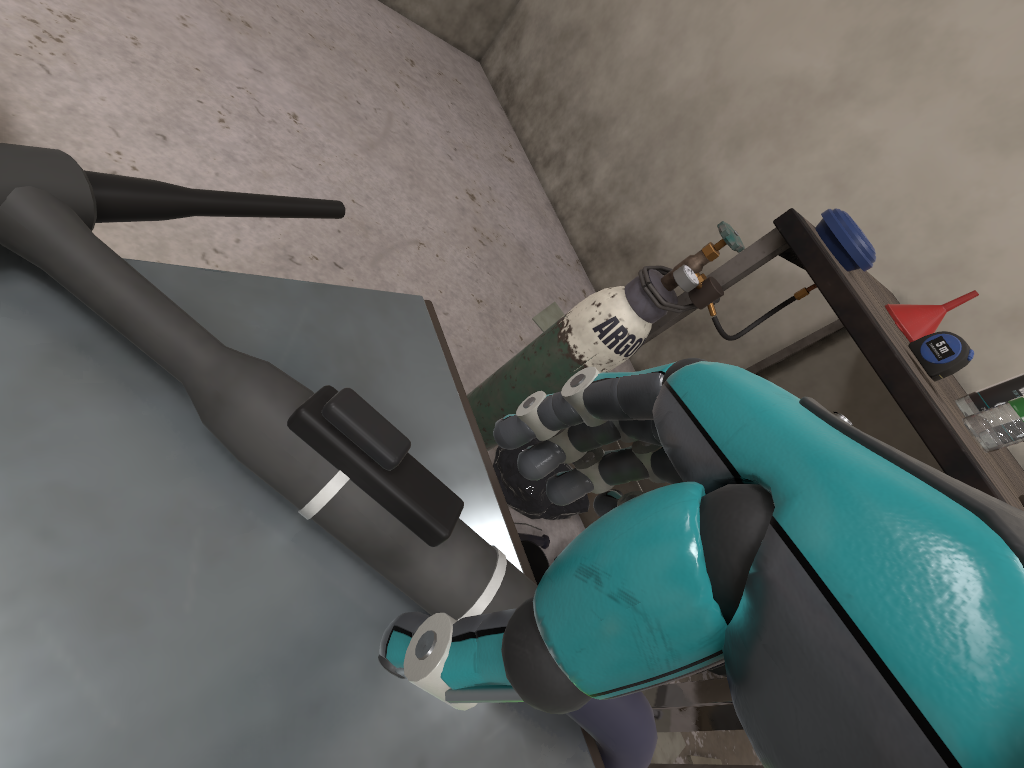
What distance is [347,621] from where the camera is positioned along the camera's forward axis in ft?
0.399

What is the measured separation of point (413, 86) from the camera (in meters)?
2.228

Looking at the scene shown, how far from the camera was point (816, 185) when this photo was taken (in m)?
1.730

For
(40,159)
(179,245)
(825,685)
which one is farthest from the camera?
(179,245)

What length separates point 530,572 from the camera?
16.8cm

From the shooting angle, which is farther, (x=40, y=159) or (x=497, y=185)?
(x=497, y=185)

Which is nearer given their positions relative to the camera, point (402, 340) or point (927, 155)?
point (402, 340)

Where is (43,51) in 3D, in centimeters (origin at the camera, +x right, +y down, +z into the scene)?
(-109.6, -77.8, 112.5)

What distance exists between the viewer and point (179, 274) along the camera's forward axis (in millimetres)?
138

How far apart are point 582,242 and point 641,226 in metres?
0.331

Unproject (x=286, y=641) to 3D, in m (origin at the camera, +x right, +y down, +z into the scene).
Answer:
(-0.052, 0.060, 0.111)

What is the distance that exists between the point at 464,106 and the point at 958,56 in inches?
76.74

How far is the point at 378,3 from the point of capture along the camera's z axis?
242.6 cm

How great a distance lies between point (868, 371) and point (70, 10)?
100.32 inches

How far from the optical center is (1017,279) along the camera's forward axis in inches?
54.74

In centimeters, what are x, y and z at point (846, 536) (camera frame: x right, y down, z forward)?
(3.1, 1.4, 4.5)

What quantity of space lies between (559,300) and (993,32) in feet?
5.073

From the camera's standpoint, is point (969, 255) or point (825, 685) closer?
point (825, 685)

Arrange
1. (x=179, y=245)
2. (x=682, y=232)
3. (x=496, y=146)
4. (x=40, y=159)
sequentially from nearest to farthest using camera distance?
(x=40, y=159), (x=179, y=245), (x=682, y=232), (x=496, y=146)

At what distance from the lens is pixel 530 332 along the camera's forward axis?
6.072ft

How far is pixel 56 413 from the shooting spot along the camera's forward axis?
0.105m

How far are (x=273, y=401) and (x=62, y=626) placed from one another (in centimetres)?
5.5
